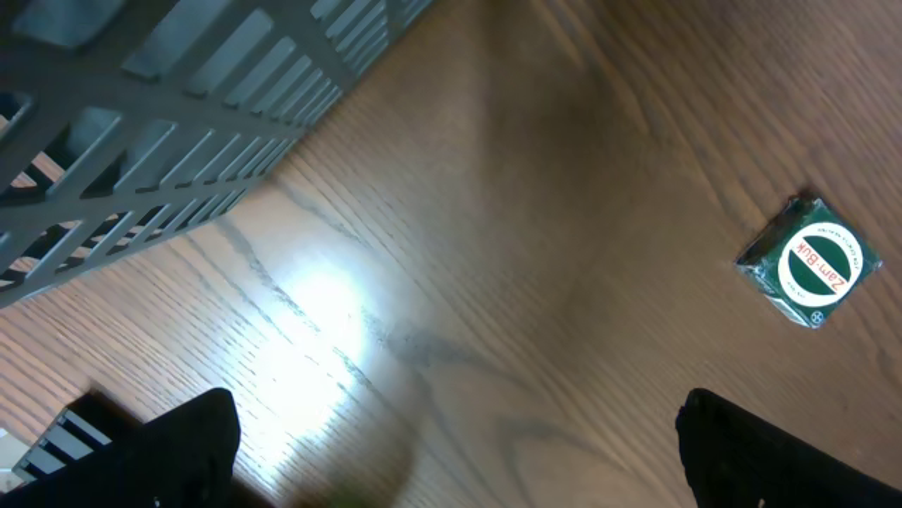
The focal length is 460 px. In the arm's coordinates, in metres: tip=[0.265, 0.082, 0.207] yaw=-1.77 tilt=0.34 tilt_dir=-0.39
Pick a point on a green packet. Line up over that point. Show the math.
Green packet: pixel (809, 260)
Going straight down, the gripper lands at: (431, 267)
Error right in the picture: about 0.250 m
Error up in the picture: about 0.008 m
Picture right, in the arm's axes = (cos(yaw), sin(yaw)) = (cos(-1.77), sin(-1.77)) = (-0.198, -0.980)
Picture up, in the arm's axes = (-sin(yaw), cos(yaw)) = (0.980, -0.198)
Move = error right * picture right + error up * picture up = 0.250 * (-0.198, -0.980) + 0.008 * (0.980, -0.198) = (-0.042, -0.247) m
New position = tip + move = (0.265, 0.082) + (-0.042, -0.247) = (0.223, -0.165) m
Distance to move = sqrt((-0.042)^2 + (-0.247)^2) = 0.251 m
Lined up to begin with (within 0.02 m)? 0.251 >= 0.02, so no
